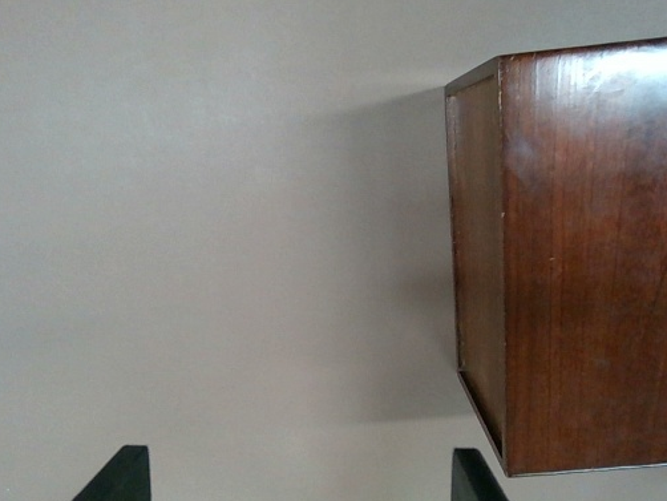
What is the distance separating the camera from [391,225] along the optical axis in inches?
23.99

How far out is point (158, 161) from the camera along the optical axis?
0.603m

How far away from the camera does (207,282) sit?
2.067 feet

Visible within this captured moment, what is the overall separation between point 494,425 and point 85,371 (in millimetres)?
508

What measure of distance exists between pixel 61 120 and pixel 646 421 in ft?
2.194

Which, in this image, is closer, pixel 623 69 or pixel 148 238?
pixel 623 69

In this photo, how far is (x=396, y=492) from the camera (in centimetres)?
68.1

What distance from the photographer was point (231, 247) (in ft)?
2.035

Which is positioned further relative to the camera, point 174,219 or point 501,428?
point 174,219

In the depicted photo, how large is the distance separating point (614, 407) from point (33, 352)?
664 mm

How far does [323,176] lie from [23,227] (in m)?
0.370

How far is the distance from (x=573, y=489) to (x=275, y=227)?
0.527m

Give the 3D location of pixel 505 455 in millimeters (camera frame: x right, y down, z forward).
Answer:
(149, 178, 436)

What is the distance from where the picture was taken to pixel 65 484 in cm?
69.1

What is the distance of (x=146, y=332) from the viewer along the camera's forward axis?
0.645 m

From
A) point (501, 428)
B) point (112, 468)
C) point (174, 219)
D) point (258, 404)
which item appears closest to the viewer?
point (112, 468)

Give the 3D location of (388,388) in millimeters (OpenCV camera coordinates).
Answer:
(70, 177, 650)

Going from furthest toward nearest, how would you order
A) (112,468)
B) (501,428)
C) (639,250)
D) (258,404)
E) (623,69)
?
(258,404) → (501,428) → (639,250) → (623,69) → (112,468)

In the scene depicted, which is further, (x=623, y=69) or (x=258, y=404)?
(x=258, y=404)

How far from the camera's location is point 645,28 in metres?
0.561

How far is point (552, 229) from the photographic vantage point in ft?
1.288

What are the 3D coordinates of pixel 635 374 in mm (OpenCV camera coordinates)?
(247, 101, 414)

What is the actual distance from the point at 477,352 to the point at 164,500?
48.5 centimetres
